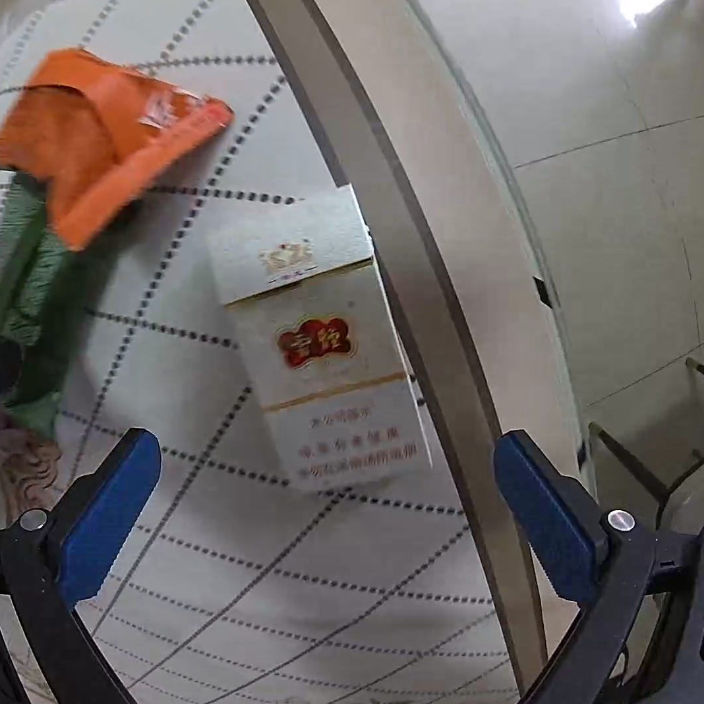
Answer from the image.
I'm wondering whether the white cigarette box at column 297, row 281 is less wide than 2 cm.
no
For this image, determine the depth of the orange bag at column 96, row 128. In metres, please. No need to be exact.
approx. 0.10 m
